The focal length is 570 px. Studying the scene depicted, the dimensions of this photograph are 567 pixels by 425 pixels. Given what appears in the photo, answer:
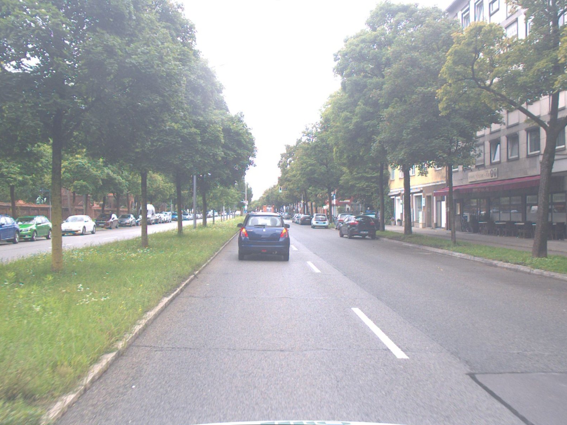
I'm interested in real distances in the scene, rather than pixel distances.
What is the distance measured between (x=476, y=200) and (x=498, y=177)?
4.44 m

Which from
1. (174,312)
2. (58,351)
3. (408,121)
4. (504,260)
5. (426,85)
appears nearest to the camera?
(58,351)

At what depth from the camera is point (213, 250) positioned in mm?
19295

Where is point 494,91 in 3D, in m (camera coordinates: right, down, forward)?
(6.84, -3.72, 18.60)

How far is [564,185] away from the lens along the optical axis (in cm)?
2760

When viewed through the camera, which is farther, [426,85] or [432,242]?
[432,242]

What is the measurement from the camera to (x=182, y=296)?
33.2 feet

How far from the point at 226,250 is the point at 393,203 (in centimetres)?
4042

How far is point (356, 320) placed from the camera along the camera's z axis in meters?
8.36

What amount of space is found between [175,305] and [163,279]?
5.11 feet

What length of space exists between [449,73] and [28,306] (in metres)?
15.3

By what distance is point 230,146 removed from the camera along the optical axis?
27370mm

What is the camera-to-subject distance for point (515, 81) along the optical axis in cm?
1704

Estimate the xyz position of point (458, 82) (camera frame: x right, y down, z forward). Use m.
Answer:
(6.22, -4.42, 20.42)

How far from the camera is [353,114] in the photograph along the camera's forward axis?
3419 centimetres

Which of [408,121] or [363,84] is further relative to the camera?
[363,84]

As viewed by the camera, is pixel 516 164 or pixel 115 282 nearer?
pixel 115 282

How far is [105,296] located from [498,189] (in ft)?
100

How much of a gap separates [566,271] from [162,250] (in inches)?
448

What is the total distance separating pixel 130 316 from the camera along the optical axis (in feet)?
24.1

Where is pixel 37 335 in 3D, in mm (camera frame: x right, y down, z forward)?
(-2244, 1071, 5195)

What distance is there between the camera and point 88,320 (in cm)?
635

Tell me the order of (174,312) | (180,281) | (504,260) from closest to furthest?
(174,312), (180,281), (504,260)
